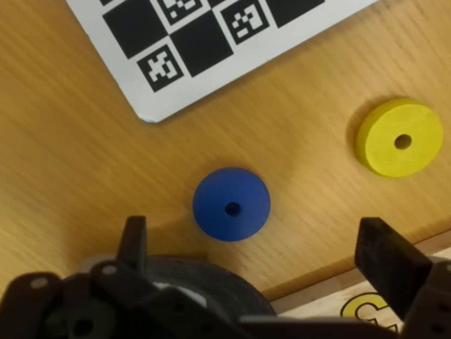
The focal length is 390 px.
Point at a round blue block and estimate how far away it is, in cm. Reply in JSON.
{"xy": [231, 205], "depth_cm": 19.7}
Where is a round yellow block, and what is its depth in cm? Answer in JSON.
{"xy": [400, 136], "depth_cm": 18.3}
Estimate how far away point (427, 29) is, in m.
0.169
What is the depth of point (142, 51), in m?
0.169
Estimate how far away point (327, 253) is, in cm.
21.2
